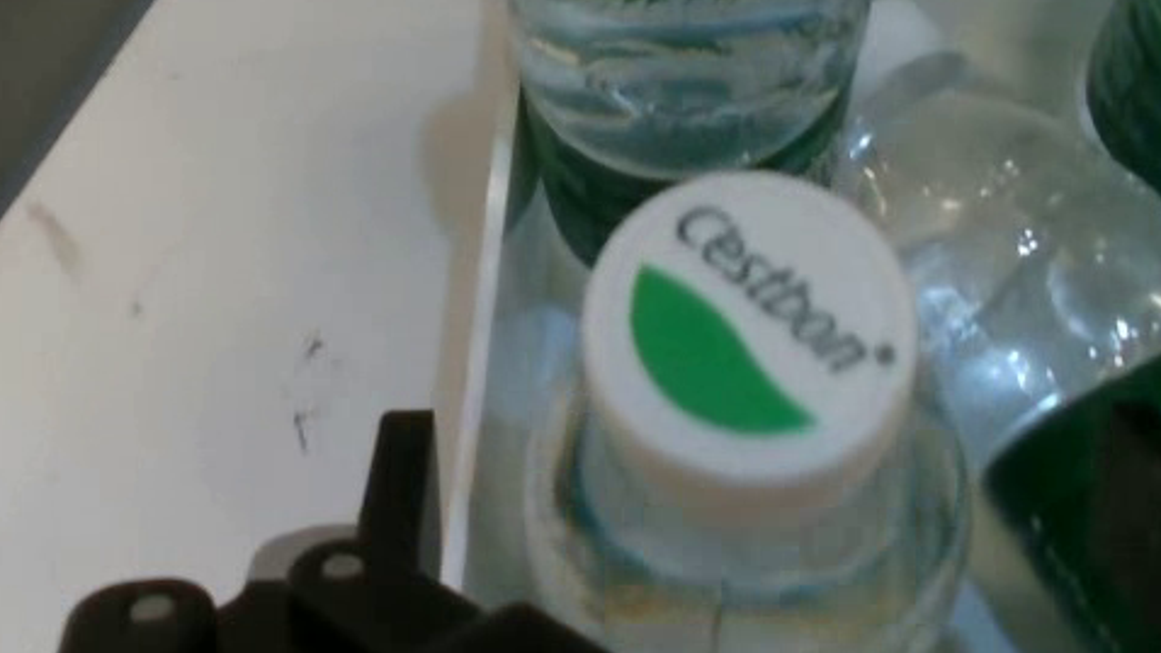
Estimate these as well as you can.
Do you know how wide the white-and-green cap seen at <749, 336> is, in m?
0.030 metres

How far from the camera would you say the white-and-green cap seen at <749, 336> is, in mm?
135 millimetres

